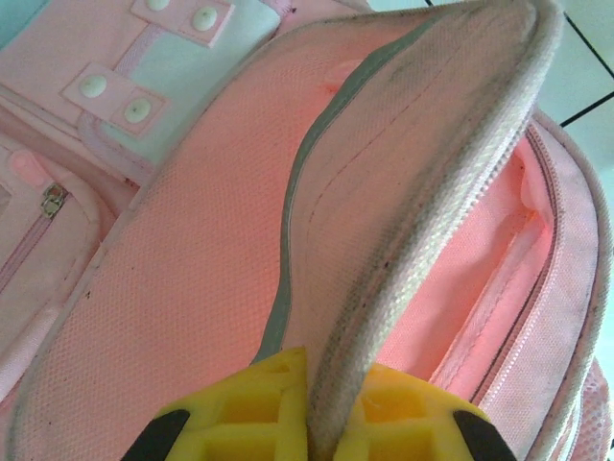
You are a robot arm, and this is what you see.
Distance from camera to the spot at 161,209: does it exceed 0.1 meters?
Yes
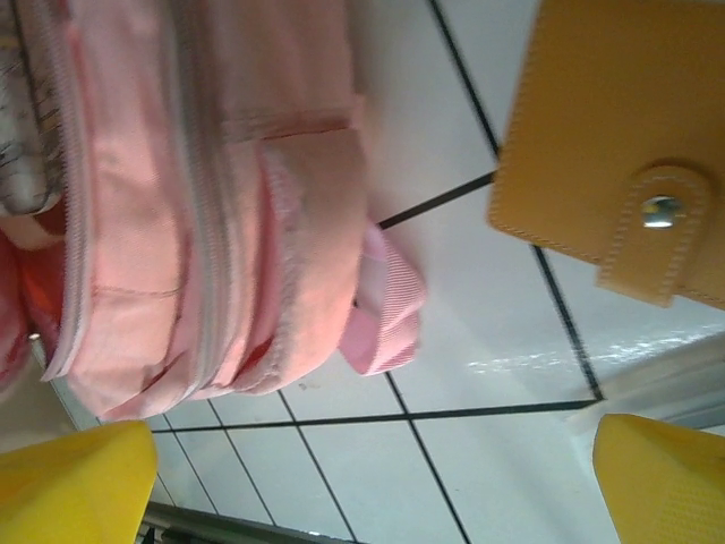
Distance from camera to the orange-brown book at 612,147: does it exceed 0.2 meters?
No
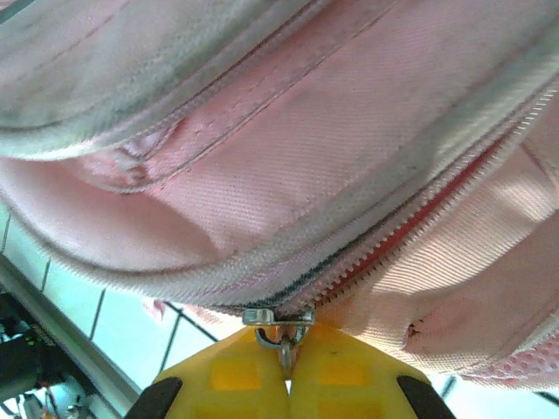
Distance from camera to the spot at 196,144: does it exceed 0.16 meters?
No
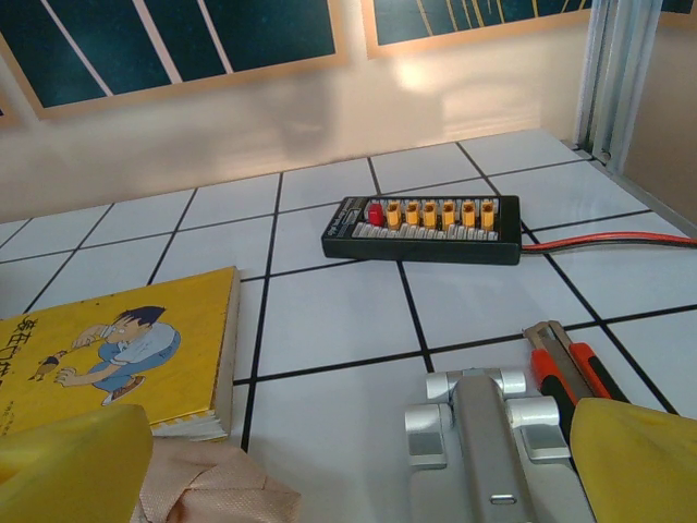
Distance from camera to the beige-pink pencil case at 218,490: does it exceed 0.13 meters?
Yes
